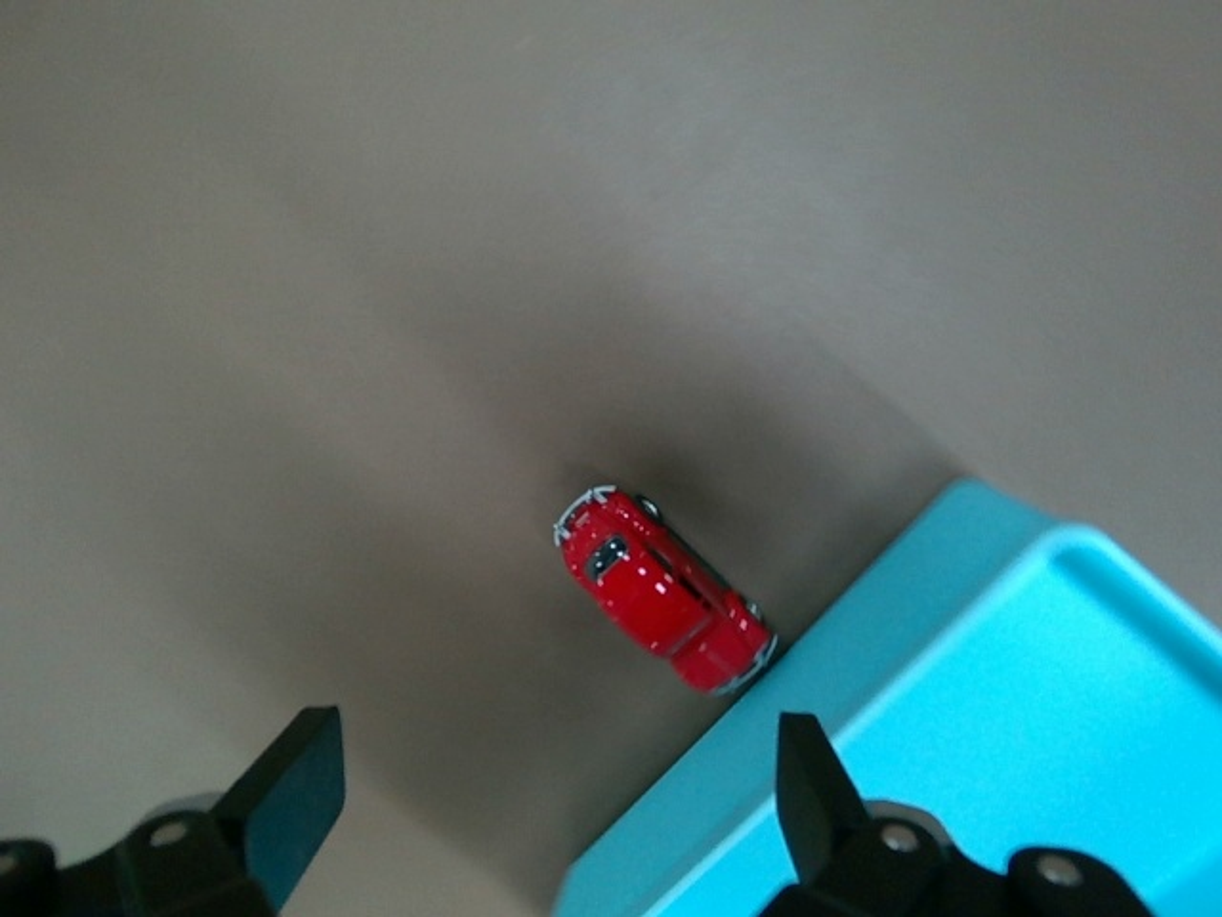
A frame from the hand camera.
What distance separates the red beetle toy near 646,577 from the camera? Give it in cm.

About 31.0 centimetres

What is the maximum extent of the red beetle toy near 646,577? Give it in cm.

About 11.2 centimetres

